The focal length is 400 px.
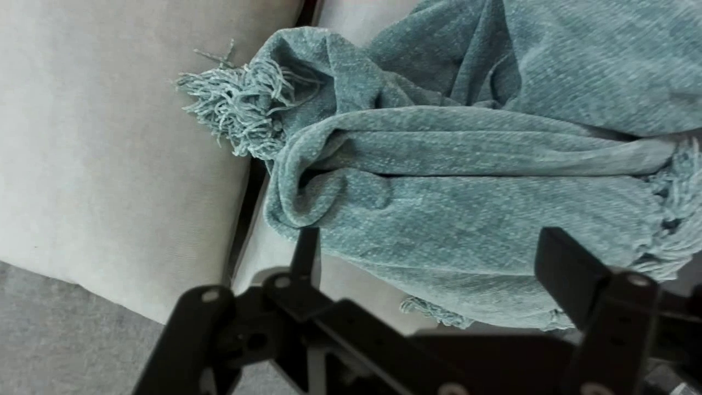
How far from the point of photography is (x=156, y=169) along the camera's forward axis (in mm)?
467

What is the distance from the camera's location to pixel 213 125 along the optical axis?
1.447 feet

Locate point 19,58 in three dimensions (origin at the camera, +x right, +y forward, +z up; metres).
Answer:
(-0.342, 0.414, 0.144)

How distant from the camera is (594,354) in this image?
3.14 inches

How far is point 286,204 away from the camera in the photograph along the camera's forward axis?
27.9 centimetres

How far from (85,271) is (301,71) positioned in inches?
16.43

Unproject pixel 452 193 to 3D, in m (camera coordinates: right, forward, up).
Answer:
(0.069, 0.279, 0.004)

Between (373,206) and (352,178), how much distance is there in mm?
24

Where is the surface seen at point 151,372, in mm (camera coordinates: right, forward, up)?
(-41, 83, -36)

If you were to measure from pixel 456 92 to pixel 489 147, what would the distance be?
0.11 m

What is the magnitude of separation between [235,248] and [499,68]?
40.3cm

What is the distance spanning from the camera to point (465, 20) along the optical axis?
1.134ft

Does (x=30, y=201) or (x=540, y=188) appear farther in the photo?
(x=30, y=201)

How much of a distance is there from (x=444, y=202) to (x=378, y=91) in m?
0.11

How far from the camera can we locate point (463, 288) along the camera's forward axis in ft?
0.98

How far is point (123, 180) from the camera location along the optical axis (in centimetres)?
47.3

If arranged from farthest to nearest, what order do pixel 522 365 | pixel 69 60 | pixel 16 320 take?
pixel 16 320 → pixel 69 60 → pixel 522 365

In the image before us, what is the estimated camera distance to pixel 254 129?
39.5 centimetres

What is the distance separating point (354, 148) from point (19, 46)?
1.244 feet

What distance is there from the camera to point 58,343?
788 millimetres

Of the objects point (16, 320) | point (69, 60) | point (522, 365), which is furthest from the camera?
point (16, 320)

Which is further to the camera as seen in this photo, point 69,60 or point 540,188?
point 69,60

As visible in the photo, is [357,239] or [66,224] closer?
[357,239]
